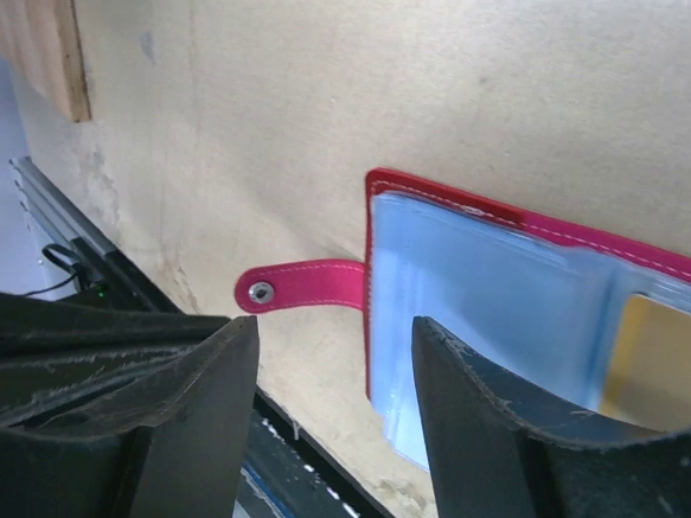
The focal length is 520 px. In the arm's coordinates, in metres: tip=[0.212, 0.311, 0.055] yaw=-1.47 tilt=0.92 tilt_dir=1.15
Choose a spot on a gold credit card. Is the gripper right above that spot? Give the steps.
Gold credit card: at (690, 370)
Where the gripper would land: (414, 291)
Gap right in the picture ≈ 0.077 m
Gap up in the picture ≈ 0.007 m (measured parallel to the ground, though from here the point appears below the landing spot)
Picture right, in the arm's axes = (cos(yaw), sin(yaw)) = (cos(-1.47), sin(-1.47)) = (0.101, -0.995)
Picture up, in the arm's axes = (-sin(yaw), cos(yaw)) = (0.995, 0.101)
Move = gap right * picture right + gap up * picture up = 0.077 * (0.101, -0.995) + 0.007 * (0.995, 0.101) = (0.015, -0.076) m
Goal = tip + move = (0.212, 0.311) + (0.015, -0.076) = (0.227, 0.235) m
Distance to move = sqrt(0.015^2 + (-0.076)^2) = 0.077 m
Lined up (within 0.02 m)? 0.077 >= 0.02, so no
